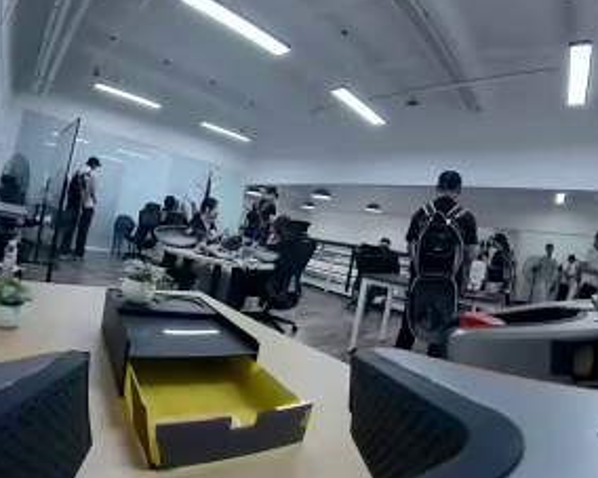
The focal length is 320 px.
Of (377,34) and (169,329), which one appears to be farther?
(377,34)

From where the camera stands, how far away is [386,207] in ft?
17.66

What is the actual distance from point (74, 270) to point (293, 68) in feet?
14.92

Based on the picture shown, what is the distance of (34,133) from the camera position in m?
3.93

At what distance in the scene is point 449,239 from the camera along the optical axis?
7.971 ft

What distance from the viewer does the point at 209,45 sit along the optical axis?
4129 millimetres

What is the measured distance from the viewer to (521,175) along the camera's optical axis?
459.4 cm

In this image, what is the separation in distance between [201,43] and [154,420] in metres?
5.06

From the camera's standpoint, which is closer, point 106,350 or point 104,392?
point 104,392

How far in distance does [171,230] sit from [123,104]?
381.7 cm

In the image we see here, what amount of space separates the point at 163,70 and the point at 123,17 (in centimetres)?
158.5

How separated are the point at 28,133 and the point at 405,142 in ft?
21.21

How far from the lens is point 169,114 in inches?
209.12

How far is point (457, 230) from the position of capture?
2.41 metres

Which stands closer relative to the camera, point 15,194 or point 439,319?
point 439,319

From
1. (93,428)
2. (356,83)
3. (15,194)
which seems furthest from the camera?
(356,83)

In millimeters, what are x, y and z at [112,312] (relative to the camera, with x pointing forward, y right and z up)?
(473, -306, -134)

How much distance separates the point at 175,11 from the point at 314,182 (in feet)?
12.06

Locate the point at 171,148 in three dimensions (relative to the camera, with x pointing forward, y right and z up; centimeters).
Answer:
(541.6, -234.8, 168.3)

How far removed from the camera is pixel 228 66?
15.676 ft

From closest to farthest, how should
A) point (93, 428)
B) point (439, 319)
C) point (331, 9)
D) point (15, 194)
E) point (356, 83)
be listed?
point (93, 428)
point (439, 319)
point (331, 9)
point (15, 194)
point (356, 83)

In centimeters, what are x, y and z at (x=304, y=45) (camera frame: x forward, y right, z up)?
(401.5, 17.1, 270.5)

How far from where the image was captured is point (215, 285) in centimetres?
286.7
